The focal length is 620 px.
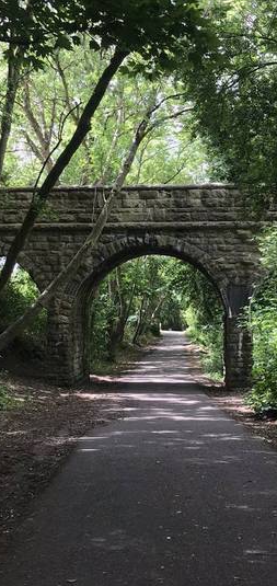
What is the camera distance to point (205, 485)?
6071mm

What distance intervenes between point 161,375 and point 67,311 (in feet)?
22.4

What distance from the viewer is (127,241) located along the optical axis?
53.2 ft

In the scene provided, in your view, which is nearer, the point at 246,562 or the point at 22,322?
the point at 246,562

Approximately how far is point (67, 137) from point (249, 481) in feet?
60.2

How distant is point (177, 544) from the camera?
4461 mm

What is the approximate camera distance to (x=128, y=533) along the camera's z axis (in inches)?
186

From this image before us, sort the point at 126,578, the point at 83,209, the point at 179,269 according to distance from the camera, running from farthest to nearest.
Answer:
the point at 179,269 → the point at 83,209 → the point at 126,578

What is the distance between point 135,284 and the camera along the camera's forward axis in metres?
27.2

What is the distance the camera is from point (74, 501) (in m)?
5.58

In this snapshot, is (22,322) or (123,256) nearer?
(22,322)

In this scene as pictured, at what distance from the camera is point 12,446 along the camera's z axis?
26.4 ft

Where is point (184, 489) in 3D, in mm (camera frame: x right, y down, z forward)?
(436, 1845, 5952)

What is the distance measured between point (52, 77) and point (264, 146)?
1416 centimetres

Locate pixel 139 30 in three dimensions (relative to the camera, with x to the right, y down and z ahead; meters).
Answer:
(0.01, -2.09, 4.79)

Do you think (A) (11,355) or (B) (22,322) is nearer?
(B) (22,322)

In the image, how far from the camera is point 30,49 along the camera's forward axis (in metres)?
5.80

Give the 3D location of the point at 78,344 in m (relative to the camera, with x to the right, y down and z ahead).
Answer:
(-1.67, 1.42, 17.28)

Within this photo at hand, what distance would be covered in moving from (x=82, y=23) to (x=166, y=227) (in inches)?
446

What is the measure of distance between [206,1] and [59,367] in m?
9.82

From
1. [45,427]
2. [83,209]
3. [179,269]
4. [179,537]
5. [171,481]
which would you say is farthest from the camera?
[179,269]

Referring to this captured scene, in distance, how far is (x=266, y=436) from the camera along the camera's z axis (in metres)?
9.05

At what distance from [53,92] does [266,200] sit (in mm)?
14175
